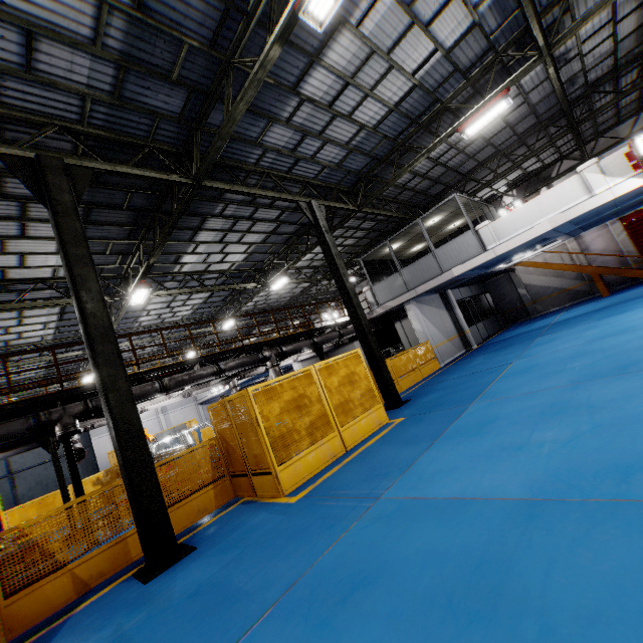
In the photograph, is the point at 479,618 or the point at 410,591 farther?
the point at 410,591

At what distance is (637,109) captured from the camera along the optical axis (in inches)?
717

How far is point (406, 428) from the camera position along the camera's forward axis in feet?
25.4

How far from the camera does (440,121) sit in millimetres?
11500

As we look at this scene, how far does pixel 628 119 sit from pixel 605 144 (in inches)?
56.8

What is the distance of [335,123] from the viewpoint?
10.3m

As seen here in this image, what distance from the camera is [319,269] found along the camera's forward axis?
23.2 meters

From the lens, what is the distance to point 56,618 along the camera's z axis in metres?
4.95

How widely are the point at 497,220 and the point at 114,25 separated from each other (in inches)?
536

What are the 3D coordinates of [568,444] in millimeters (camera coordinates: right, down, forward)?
(3129, 1561, 4078)

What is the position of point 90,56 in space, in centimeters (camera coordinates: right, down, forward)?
(-443, -509, 618)

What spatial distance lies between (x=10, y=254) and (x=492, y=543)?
14.3 m

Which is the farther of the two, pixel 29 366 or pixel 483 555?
pixel 29 366

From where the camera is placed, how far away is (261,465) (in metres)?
6.73

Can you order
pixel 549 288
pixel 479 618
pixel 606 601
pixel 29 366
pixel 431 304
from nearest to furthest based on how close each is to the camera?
pixel 606 601 → pixel 479 618 → pixel 431 304 → pixel 29 366 → pixel 549 288

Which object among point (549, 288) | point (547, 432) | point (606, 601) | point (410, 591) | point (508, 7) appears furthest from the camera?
point (549, 288)

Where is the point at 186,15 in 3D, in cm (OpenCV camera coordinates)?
(-258, -583, 613)

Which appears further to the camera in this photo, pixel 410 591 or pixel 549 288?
pixel 549 288

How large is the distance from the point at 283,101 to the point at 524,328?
1769 cm

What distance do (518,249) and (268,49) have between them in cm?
1439

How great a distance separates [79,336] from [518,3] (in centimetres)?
2374

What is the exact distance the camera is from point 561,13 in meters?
8.95

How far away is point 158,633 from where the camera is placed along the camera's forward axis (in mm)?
3551
